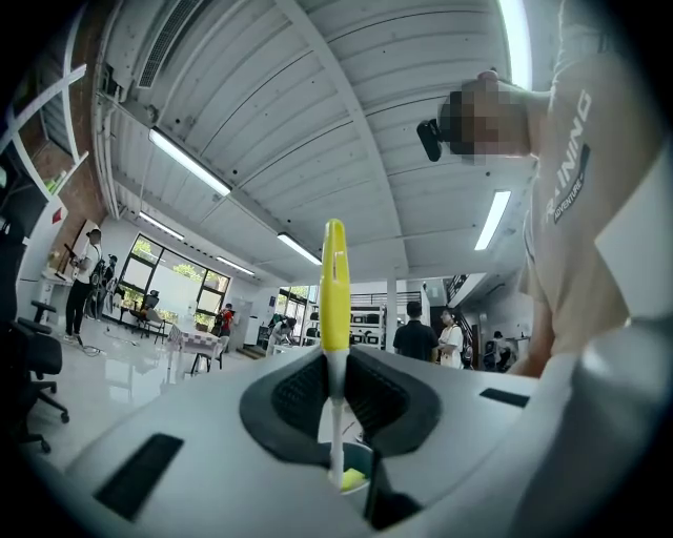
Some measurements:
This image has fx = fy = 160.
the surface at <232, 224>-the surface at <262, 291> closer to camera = surface at <232, 224>
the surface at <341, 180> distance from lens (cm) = 186
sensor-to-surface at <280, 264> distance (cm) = 441
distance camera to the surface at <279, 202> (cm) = 229
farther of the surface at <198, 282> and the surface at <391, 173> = surface at <198, 282>
